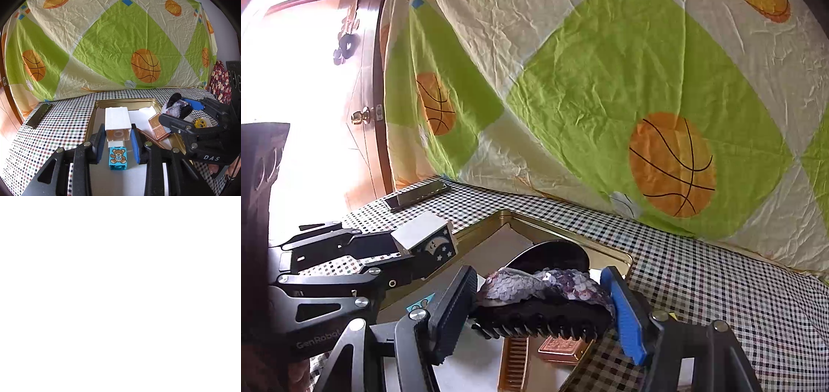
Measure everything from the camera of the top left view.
The Euclidean distance from the blue teddy-bear block located at <118, 158> to the white toy block located at <117, 122> measures 0.08 m.
The estimated depth of the copper-coloured bar located at <158, 127> from the camera is 0.21 m.
The white toy block located at <117, 122> has a depth from the camera of 0.11 m.
Taking depth into account, the dark phone located at <39, 115> and the clip located at <176, 108> are 0.45 m apart.
The dark phone located at <39, 115> and the clip located at <176, 108> differ in depth, and the closer of them is the clip.
The camera sees the blue teddy-bear block located at <118, 158> at a depth of 0.14 m.
